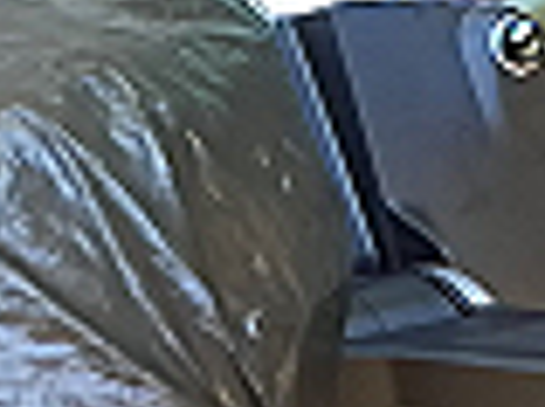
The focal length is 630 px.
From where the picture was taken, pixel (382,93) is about 57.2 cm away.
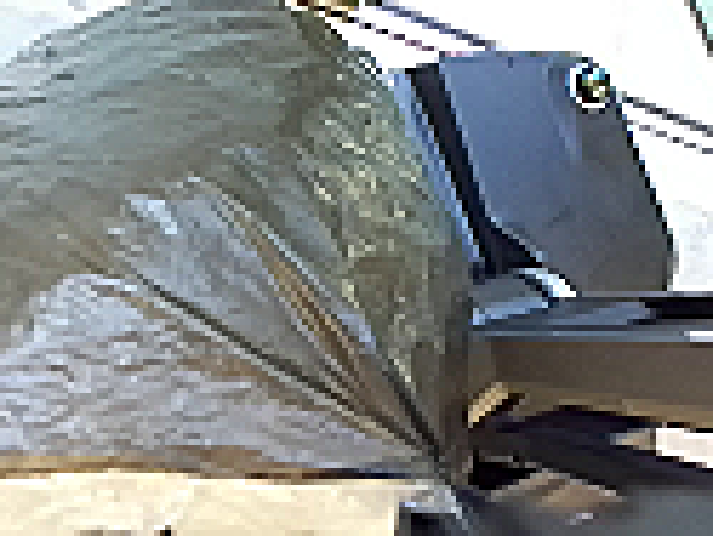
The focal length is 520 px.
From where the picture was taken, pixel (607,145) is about 60.0 cm away.
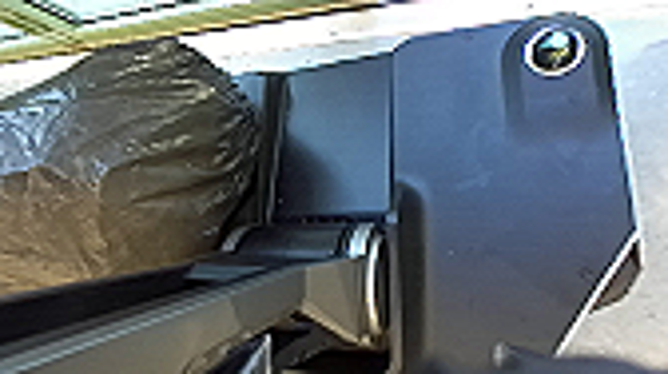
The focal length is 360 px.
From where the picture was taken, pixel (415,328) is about 38.4 cm away.
